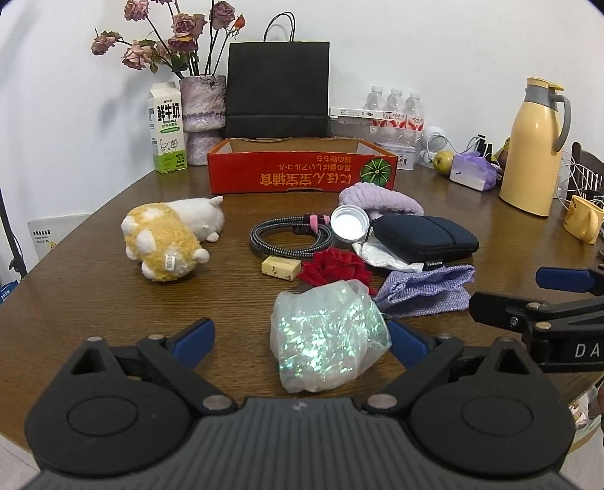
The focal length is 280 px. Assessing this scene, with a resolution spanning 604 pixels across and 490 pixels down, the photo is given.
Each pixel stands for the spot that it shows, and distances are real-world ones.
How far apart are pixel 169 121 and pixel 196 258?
528 mm

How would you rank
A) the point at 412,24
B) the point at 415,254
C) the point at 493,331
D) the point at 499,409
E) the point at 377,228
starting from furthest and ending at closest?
the point at 412,24
the point at 377,228
the point at 415,254
the point at 493,331
the point at 499,409

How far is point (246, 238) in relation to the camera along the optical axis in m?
0.323

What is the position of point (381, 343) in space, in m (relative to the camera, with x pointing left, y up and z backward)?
(-0.041, -0.046, -0.132)

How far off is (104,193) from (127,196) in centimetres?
47.7

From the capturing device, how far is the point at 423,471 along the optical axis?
35 mm

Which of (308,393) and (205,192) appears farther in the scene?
(205,192)

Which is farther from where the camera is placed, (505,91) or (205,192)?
(505,91)

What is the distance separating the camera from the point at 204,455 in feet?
0.132

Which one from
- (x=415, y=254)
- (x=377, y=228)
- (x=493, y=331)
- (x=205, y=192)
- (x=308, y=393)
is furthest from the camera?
(x=205, y=192)

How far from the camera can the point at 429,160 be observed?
0.781 metres

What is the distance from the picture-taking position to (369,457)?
4.1 centimetres

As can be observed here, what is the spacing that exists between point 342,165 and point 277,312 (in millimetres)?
372

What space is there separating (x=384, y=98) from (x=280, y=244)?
678mm

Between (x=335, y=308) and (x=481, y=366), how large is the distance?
0.081m

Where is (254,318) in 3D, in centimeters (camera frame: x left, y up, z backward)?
(3.5, -5.2, -21.0)

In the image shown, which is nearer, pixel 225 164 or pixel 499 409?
pixel 499 409

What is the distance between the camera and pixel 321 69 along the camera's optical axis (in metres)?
0.586

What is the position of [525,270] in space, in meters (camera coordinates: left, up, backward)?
(-0.284, -0.025, -0.271)

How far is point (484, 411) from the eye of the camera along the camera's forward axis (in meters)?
0.047

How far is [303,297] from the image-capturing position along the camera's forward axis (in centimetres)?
14.6

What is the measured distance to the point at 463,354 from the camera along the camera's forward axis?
0.082m

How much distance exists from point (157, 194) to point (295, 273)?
37.3 centimetres
